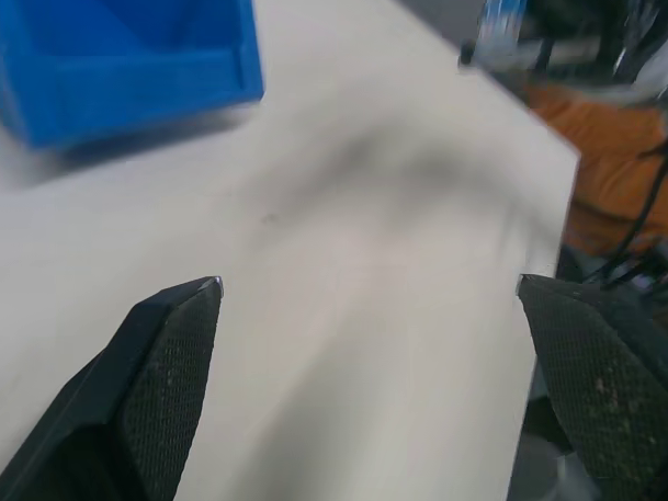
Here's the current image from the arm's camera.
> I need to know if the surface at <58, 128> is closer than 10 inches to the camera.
yes
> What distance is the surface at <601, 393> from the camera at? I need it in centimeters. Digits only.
7.1
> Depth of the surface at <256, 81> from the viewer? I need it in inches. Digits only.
8.8
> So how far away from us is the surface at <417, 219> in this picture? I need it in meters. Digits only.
0.287
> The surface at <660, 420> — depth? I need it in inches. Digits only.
2.4
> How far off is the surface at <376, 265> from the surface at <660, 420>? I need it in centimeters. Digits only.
18.0
